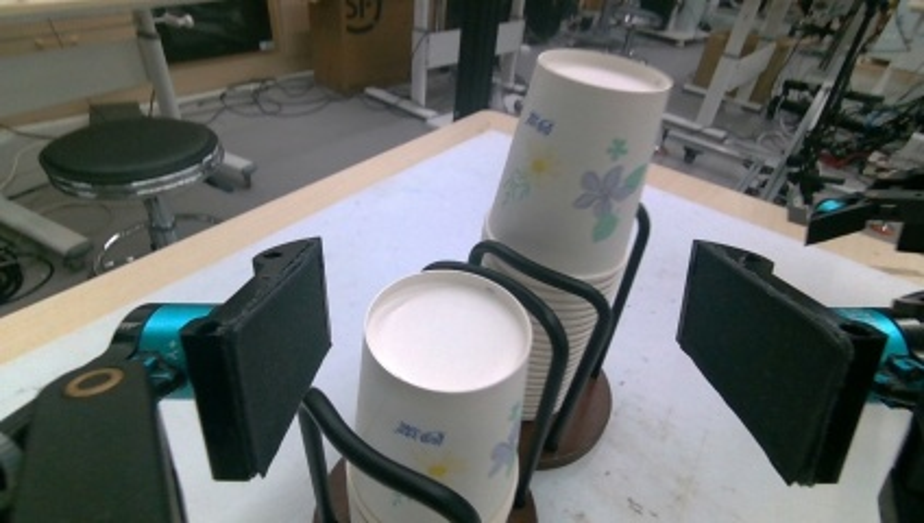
(1) Teleop here, how wide is the flowered cup at (x=585, y=136) so I can set the jaws?
Solution: 56 mm
(2) Looking at this picture, how long is the flowered cup at (x=585, y=136)?
Solution: 90 mm
(3) Please estimate how far the flowered cup at (x=585, y=136) lies from the paper cup at (x=447, y=321).
Solution: 86 mm
